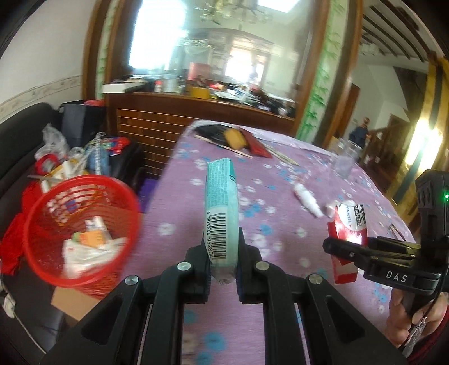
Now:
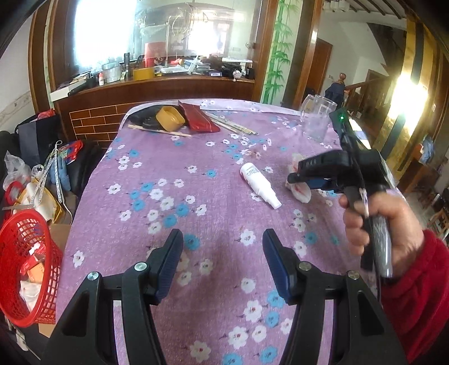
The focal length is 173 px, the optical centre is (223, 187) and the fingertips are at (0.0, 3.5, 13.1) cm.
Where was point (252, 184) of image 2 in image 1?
[303, 199]
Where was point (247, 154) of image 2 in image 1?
[295, 178]
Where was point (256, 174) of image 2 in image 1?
[306, 192]
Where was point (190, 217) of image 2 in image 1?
[262, 213]
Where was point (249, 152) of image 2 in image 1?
[297, 177]
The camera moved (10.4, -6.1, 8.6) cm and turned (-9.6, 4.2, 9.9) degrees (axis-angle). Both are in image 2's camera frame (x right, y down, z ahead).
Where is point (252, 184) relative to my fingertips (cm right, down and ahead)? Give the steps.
In image 1: (303, 199)
Lens distortion: too large to triangulate
Estimated depth ≈ 29.4 cm
Right of the camera ≈ 5.1 cm
Down from the camera ≈ -0.6 cm
From the fingertips = (right, down, depth) - fingertips = (5.1, -0.6, 29.4) - (0.0, 3.5, 13.1) = (5.1, -4.1, 16.3) cm
Is that point where the fingertips would close? no
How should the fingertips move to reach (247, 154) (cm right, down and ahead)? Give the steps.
In image 1: (295, 178)
Lens distortion: too large to triangulate
Estimated depth ≈ 36.3 cm
Right of the camera = (x - centre x) × depth / focal length = (247 - 223) × 36.3 / 173 = 5.0 cm
Down from the camera = (y - centre y) × depth / focal length = (154 - 187) × 36.3 / 173 = -6.9 cm
From the fingertips = (right, down, depth) - fingertips = (5.0, -6.9, 36.3) - (0.0, 3.5, 13.1) = (5.0, -10.4, 23.2) cm
Is that point where the fingertips would close? no
